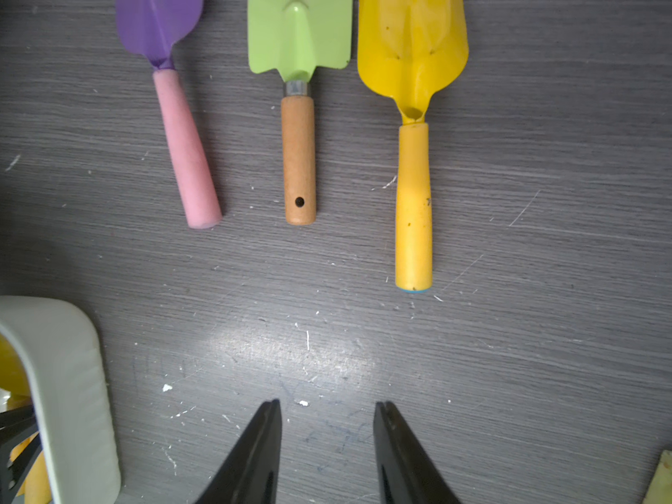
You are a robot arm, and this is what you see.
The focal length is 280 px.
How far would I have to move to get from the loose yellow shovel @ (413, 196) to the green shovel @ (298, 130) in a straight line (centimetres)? 8.7 centimetres
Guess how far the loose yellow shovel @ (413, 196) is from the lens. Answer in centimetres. 17.9 centimetres
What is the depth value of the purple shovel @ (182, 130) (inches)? 7.9 inches
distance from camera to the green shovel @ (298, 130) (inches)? 7.6 inches
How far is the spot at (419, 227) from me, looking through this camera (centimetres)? 18.2 centimetres
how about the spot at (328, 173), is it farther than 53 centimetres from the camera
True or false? False
